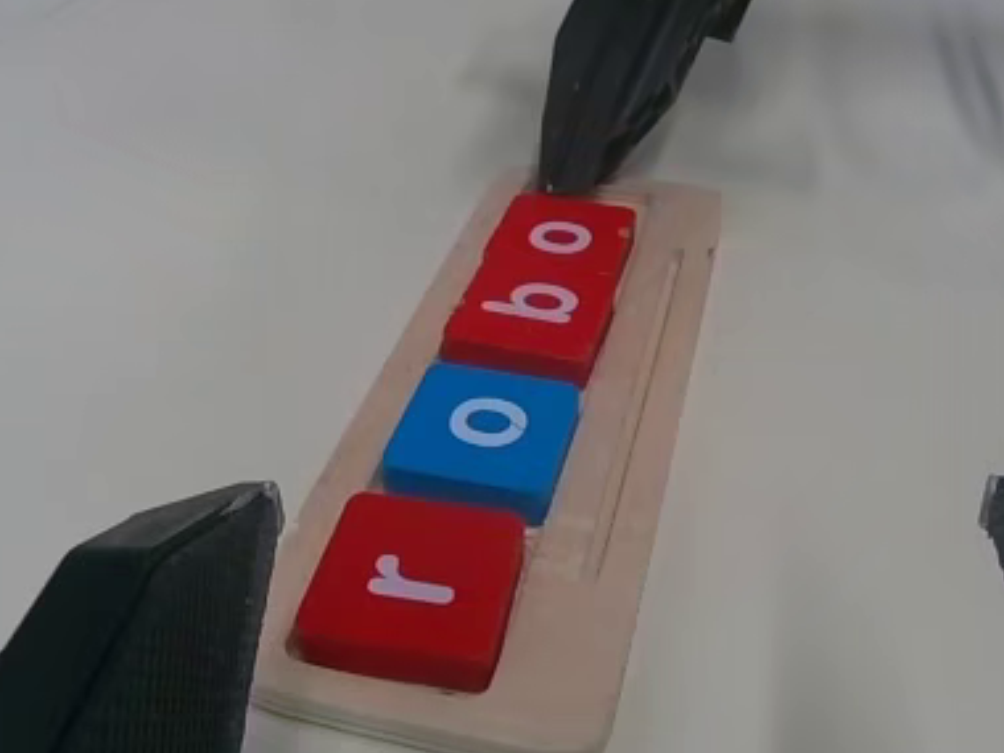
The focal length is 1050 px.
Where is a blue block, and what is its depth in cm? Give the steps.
Pixel: (484, 437)
Edges: (403, 420), (563, 456)
Span in the image = √((563 - 403)² + (456 - 420)²) = 164 px
True span ≈ 3.0 cm
Distance from the camera = focal length · true span / span in the image = 1050 · 3.0 / 164 = 19.2 cm
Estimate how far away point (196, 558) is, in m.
0.082
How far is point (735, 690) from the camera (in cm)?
16.3
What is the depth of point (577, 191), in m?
0.261
